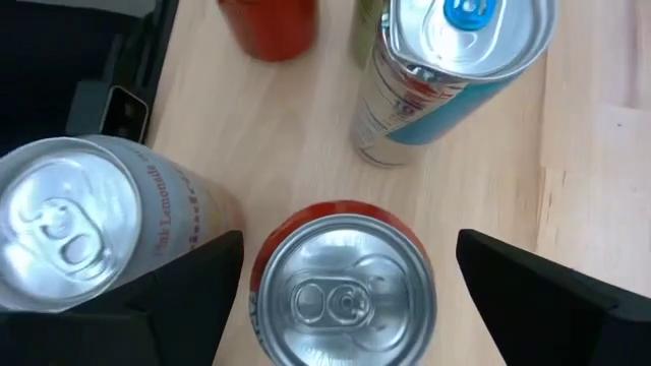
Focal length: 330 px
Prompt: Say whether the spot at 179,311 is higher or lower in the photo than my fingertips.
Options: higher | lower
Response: lower

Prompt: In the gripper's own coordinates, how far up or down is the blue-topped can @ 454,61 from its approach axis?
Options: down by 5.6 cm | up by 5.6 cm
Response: up by 5.6 cm

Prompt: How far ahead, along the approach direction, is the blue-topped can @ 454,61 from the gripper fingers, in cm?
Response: 1.3 cm

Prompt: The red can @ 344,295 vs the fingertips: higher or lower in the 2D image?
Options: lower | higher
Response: lower

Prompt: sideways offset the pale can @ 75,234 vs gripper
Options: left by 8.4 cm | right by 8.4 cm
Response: left by 8.4 cm

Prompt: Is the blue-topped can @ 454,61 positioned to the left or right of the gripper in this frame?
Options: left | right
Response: right

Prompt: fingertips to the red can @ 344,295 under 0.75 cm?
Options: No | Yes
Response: No

